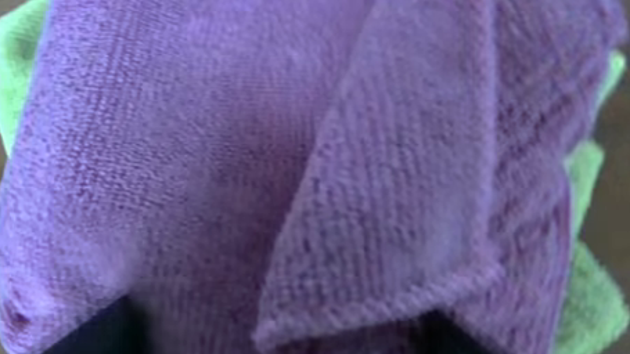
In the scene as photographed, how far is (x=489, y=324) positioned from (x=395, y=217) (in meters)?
0.032

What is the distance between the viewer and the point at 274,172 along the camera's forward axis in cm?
9.4

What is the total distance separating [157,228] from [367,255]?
4.2 centimetres

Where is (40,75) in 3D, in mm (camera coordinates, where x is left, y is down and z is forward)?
(61, -23, 94)

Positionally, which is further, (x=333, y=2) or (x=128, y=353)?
(x=333, y=2)

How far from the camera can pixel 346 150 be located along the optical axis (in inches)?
3.21

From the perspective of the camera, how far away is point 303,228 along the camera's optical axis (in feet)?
0.256

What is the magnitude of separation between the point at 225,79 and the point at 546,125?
0.223 feet

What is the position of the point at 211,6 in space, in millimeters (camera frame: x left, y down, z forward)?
(25, -40, 103)

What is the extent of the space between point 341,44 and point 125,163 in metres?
0.055

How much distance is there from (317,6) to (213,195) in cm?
5.1

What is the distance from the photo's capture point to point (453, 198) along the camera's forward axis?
8.1 centimetres

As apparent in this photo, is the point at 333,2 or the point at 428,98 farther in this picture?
the point at 333,2

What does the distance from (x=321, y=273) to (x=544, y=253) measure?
51 mm

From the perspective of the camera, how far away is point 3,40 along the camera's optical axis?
0.145m

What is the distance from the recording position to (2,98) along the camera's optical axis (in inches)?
5.61

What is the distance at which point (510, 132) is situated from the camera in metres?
0.093

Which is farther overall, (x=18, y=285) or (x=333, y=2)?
(x=333, y=2)

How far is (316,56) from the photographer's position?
0.334 feet

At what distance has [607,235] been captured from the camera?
139mm

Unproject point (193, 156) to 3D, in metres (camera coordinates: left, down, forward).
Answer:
(0.026, -0.004, 0.092)
